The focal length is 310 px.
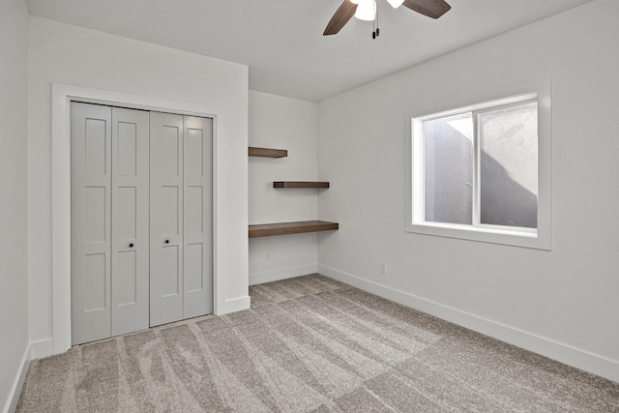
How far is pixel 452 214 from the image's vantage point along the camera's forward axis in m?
3.30

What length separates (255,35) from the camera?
270 cm

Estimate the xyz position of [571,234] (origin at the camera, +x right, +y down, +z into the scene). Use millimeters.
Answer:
(1949, 209, 2328)

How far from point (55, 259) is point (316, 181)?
332 centimetres

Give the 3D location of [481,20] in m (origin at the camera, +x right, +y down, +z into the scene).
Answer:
(1.34, -1.45, 2.45)

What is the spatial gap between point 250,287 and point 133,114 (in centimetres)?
248

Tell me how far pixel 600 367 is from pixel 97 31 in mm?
4641

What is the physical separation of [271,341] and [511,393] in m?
1.75

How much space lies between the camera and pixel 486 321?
9.22 feet

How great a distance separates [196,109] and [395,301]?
3008mm

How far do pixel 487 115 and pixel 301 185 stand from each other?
2405 mm

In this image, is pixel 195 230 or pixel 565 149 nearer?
pixel 565 149

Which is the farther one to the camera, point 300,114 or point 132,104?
point 300,114

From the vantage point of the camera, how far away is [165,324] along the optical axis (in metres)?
3.04

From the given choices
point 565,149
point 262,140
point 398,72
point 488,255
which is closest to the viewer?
point 565,149

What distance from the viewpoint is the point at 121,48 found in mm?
2742

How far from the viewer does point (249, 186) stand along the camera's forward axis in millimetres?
4312

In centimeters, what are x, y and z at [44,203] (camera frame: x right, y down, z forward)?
(-208, -2, 246)

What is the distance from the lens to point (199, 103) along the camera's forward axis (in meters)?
3.13

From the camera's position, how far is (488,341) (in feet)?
8.80

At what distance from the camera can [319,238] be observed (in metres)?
4.88

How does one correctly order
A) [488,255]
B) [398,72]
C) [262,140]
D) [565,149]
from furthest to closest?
[262,140], [398,72], [488,255], [565,149]

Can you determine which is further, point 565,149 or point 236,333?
point 236,333
